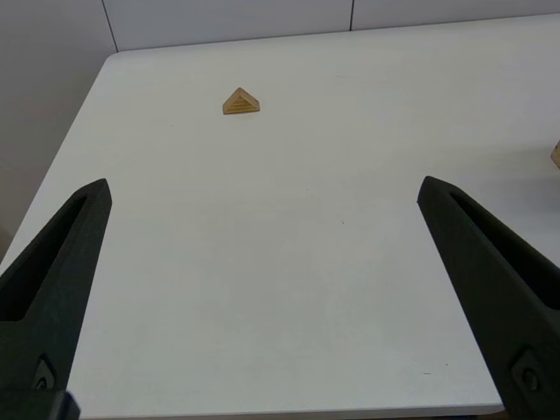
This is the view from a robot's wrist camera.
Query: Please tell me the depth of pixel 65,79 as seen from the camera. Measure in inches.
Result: 27.8 inches
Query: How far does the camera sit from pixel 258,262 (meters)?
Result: 0.358 meters
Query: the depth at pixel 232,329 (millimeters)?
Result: 313 millimeters
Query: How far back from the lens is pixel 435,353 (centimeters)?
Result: 30.1 centimeters
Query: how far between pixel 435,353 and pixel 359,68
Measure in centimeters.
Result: 43.1 centimeters
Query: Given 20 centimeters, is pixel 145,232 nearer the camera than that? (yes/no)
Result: No
